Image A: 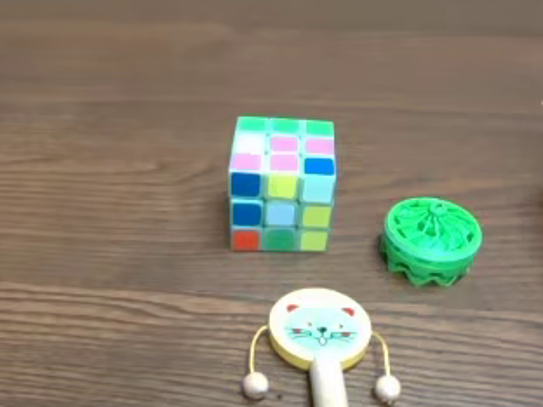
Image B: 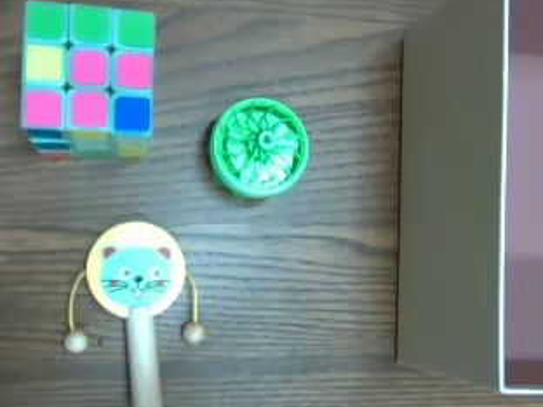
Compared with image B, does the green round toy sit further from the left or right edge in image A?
Left
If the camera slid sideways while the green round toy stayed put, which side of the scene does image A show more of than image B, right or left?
Left
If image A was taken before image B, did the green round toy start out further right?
Yes
